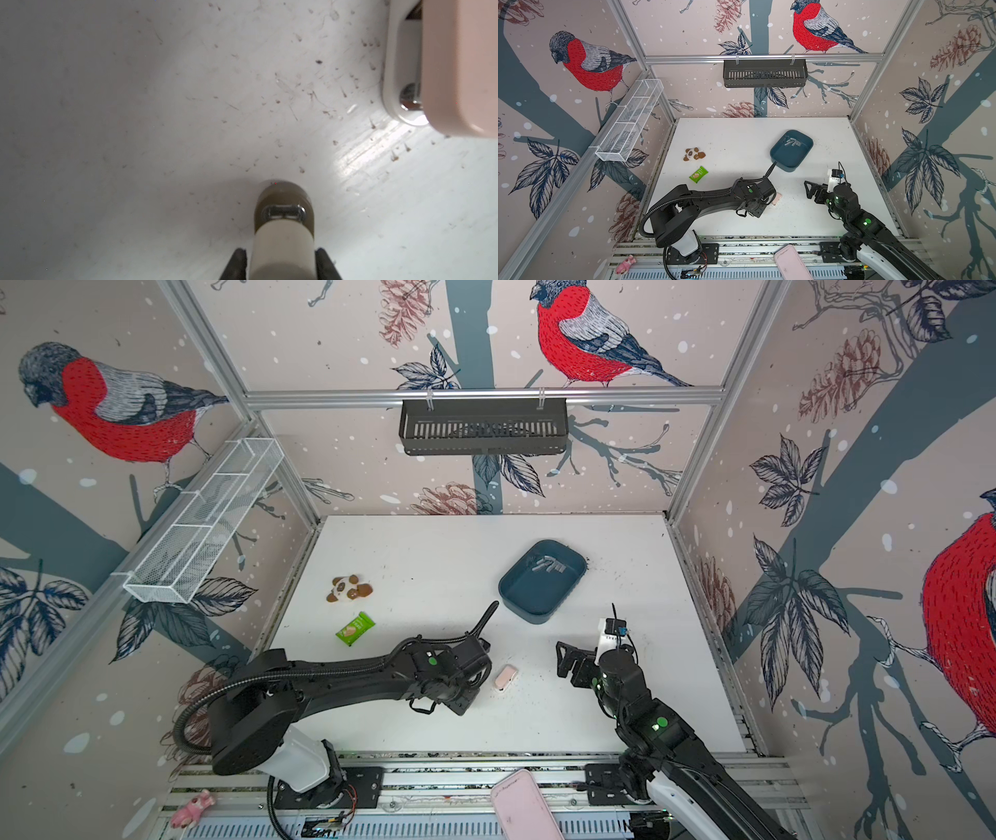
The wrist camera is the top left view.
Input: how far left or right do the fingers have to go to be in line with the pink mini stapler at <481, 37>
Output: 5.4 centimeters to the right
Input: Give the up/down error between the gripper's forward axis and the pink mini stapler at <481, 37>, measured in the wrist camera view.
Output: 8.1 centimeters up
Input: What distance is the pink mini stapler at <481, 37> from the camera at?
Output: 5.9 centimeters
